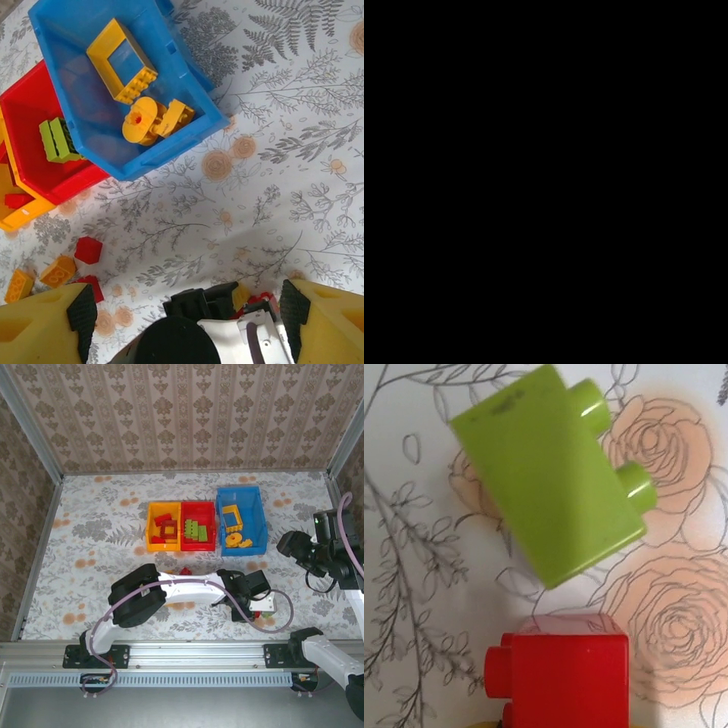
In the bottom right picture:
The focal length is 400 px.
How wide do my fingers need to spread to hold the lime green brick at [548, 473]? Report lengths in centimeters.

1.9 cm

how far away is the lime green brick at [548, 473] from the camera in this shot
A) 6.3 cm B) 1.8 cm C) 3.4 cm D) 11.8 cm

A

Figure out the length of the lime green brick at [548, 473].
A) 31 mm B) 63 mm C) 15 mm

A

